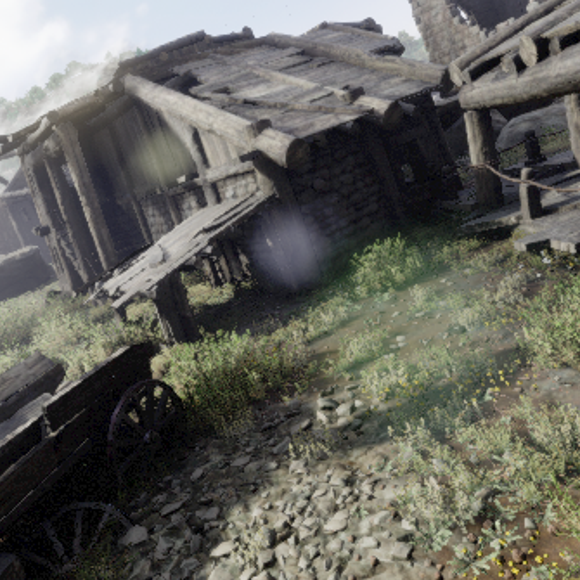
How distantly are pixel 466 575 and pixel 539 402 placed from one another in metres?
1.92

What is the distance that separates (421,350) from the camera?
21.2 ft

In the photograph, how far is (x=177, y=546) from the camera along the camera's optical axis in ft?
15.6

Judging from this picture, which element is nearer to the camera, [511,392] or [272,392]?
[511,392]

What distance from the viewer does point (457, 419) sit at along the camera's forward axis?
5.03 m

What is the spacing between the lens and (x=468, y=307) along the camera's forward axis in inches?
291

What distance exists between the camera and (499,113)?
818 inches

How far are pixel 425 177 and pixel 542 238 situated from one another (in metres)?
5.11

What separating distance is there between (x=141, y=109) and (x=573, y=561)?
507 inches

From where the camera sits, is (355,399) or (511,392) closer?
(511,392)

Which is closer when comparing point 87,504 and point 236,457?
point 87,504

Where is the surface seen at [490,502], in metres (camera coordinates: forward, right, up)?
(4.24, 1.30, -1.37)

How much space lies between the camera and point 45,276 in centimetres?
2650

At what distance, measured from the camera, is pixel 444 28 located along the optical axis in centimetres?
2777

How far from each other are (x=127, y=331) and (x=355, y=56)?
343 inches

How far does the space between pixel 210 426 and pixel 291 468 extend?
137cm

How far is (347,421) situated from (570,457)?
1.96 meters

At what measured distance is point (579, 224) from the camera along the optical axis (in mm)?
7995

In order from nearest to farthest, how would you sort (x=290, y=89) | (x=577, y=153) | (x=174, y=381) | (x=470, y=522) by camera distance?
(x=470, y=522) → (x=174, y=381) → (x=577, y=153) → (x=290, y=89)

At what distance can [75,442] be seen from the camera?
18.0ft

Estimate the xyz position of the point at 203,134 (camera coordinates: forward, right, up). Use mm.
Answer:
(11692, -1933, 3473)

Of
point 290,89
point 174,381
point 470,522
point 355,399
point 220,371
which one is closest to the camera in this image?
point 470,522

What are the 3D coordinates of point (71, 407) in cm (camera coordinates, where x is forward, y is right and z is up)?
(541, -214, -111)
